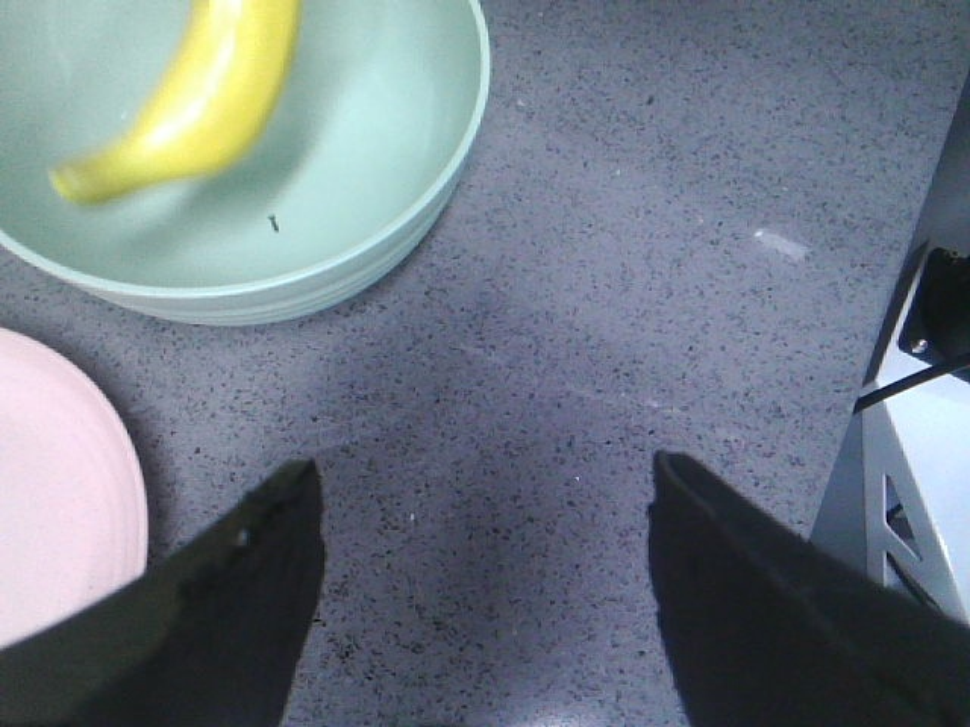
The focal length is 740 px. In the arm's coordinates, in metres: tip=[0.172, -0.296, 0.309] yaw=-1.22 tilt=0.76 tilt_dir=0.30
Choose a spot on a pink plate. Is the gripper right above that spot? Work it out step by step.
Pink plate: pixel (71, 488)
Spot straight below the gripper: (443, 610)
Gap right in the picture ≈ -0.141 m
Gap up in the picture ≈ 0.040 m
Picture right, in the arm's axes = (cos(yaw), sin(yaw)) = (cos(-1.22), sin(-1.22)) = (0.344, -0.939)
Picture up, in the arm's axes = (-sin(yaw), cos(yaw)) = (0.939, 0.344)
Move = gap right × picture right + gap up × picture up = -0.141 × (0.344, -0.939) + 0.040 × (0.939, 0.344) = (-0.011, 0.146) m
Goal = tip + move = (0.172, -0.296) + (-0.011, 0.146) = (0.161, -0.150) m
Distance to move = √((-0.011)² + 0.146²) = 0.146 m
Lined up (within 0.02 m)? 0.146 ≥ 0.02, so no
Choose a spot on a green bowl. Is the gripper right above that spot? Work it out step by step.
Green bowl: pixel (349, 177)
Spot straight below the gripper: (443, 610)
Gap right in the picture ≈ -0.051 m
Gap up in the picture ≈ 0.184 m
Picture right, in the arm's axes = (cos(yaw), sin(yaw)) = (cos(-1.22), sin(-1.22)) = (0.344, -0.939)
Picture up, in the arm's axes = (-sin(yaw), cos(yaw)) = (0.939, 0.344)
Move = gap right × picture right + gap up × picture up = -0.051 × (0.344, -0.939) + 0.184 × (0.939, 0.344) = (0.155, 0.111) m
Goal = tip + move = (0.172, -0.296) + (0.155, 0.111) = (0.327, -0.185) m
Distance to move = √(0.155² + 0.111²) = 0.191 m
Lined up (within 0.02 m)? 0.191 ≥ 0.02, so no
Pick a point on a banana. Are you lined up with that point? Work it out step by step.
Banana: pixel (209, 106)
Spot straight below the gripper: (443, 610)
Gap right in the picture ≈ -0.084 m
Gap up in the picture ≈ 0.144 m
Picture right, in the arm's axes = (cos(yaw), sin(yaw)) = (cos(-1.22), sin(-1.22)) = (0.344, -0.939)
Picture up, in the arm's axes = (-sin(yaw), cos(yaw)) = (0.939, 0.344)
Move = gap right × picture right + gap up × picture up = -0.084 × (0.344, -0.939) + 0.144 × (0.939, 0.344) = (0.106, 0.128) m
Goal = tip + move = (0.172, -0.296) + (0.106, 0.128) = (0.278, -0.168) m
Distance to move = √(0.106² + 0.128²) = 0.166 m
Lined up (within 0.02 m)? 0.166 ≥ 0.02, so no
